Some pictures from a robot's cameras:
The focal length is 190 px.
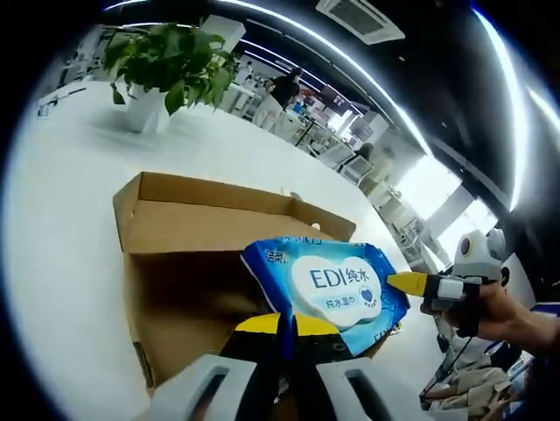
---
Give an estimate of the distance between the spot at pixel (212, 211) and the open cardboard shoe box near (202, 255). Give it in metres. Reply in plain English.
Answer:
The spot at pixel (212, 211) and the open cardboard shoe box near (202, 255) are 0.121 m apart.
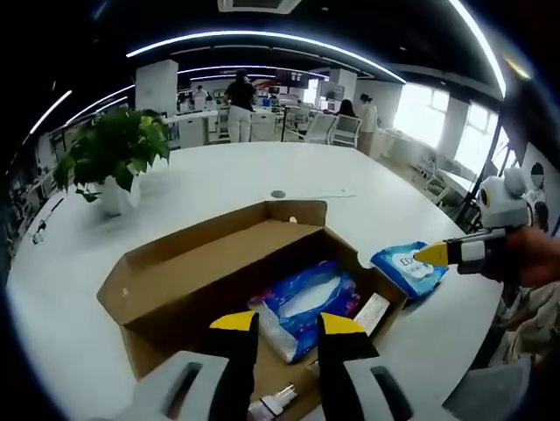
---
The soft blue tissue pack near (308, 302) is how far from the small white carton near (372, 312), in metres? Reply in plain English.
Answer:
In the real scene, the small white carton near (372, 312) and the soft blue tissue pack near (308, 302) are separated by 0.079 m, point to point.
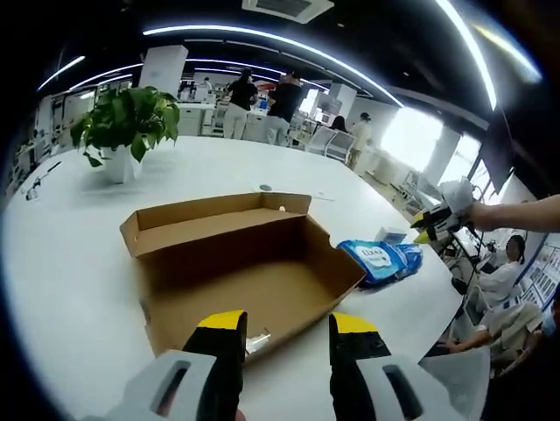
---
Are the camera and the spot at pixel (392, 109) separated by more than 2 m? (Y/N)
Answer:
Y
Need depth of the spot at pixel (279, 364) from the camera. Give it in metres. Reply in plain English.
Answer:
Seen from the camera, the spot at pixel (279, 364) lies at a depth of 0.200 m.
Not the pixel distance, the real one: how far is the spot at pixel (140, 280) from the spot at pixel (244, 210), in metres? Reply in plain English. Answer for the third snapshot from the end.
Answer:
Taking depth into account, the spot at pixel (140, 280) and the spot at pixel (244, 210) are 0.213 m apart.
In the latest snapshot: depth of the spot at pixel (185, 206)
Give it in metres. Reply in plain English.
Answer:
The estimated depth of the spot at pixel (185, 206) from the camera is 0.322 m.
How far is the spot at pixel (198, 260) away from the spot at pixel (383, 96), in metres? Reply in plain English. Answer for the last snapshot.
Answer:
As the crow flies, the spot at pixel (198, 260) to the spot at pixel (383, 96) is 5.734 m.
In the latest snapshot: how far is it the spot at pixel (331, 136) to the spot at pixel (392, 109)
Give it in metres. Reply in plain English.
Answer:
Measured in 3D, the distance from the spot at pixel (331, 136) to the spot at pixel (392, 109) is 3.222 m.
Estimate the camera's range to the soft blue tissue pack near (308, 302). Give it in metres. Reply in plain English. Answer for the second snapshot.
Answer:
The depth of the soft blue tissue pack near (308, 302) is 0.205 m.
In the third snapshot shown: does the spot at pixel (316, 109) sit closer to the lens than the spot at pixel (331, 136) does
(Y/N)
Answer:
N
